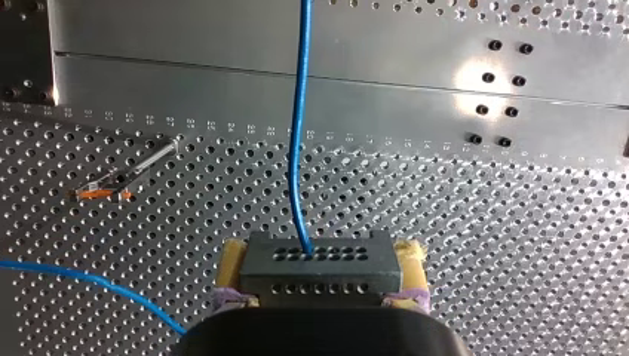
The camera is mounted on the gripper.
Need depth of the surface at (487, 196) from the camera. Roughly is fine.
About 47 cm
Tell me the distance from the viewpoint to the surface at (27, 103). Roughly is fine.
About 43 cm
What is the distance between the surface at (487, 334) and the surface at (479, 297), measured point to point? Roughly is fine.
About 5 cm
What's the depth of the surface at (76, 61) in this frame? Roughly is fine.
About 43 cm
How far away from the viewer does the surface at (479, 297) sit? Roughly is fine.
About 51 cm
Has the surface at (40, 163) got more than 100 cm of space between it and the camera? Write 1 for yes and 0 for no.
0
